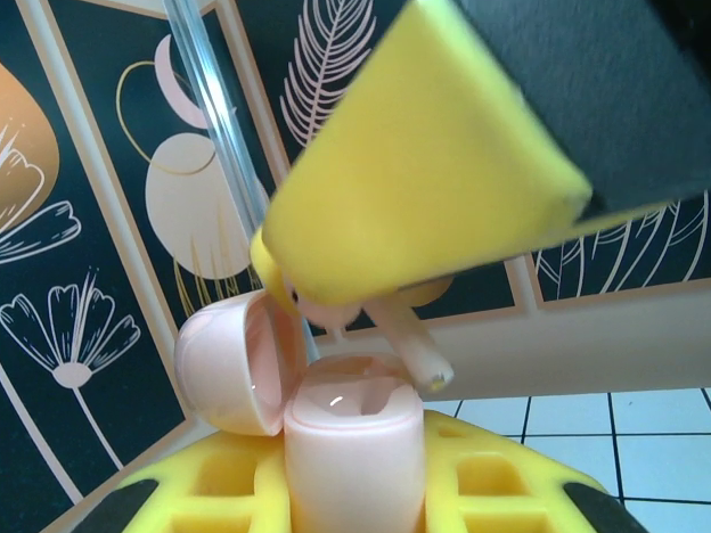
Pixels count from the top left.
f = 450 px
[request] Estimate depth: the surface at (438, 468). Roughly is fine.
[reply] 7 centimeters
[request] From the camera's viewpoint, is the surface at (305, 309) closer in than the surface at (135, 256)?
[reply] Yes
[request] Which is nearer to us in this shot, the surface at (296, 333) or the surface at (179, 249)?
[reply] The surface at (296, 333)
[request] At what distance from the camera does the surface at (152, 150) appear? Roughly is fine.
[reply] 69 centimeters
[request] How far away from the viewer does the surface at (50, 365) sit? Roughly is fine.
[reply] 51 centimeters
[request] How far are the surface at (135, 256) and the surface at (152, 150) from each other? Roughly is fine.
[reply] 18 centimeters
